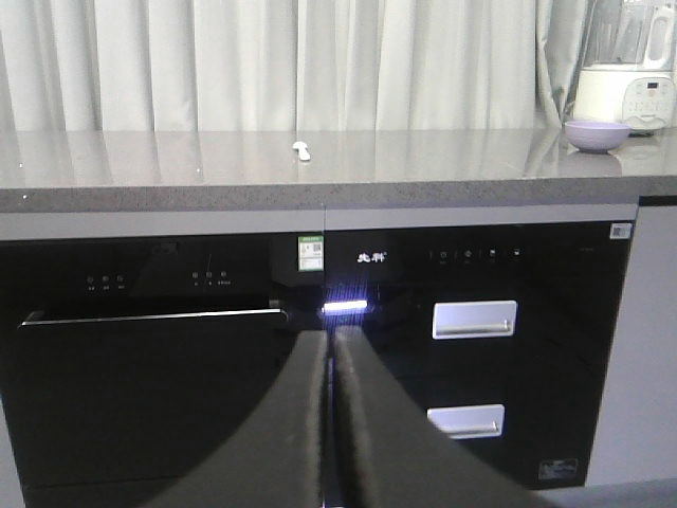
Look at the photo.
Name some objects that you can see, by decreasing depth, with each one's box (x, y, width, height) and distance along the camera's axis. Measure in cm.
white curtain: [0, 0, 587, 131]; 139.4 cm
white blender: [572, 0, 105, 133]; 132.6 cm
purple bowl: [565, 121, 67, 32]; 111.9 cm

